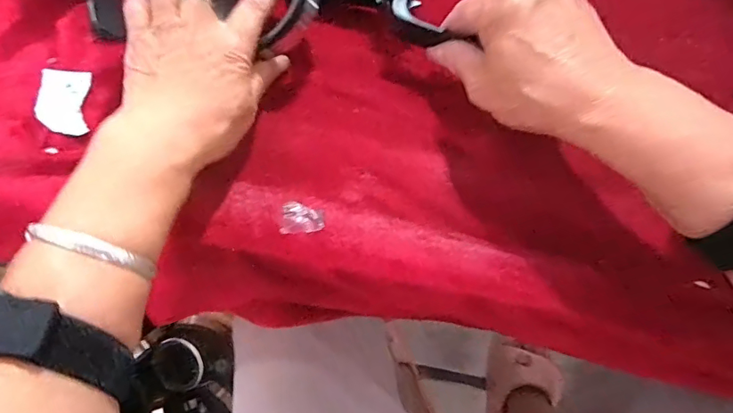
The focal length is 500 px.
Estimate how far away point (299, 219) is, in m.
0.305
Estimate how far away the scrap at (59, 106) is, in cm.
33.8
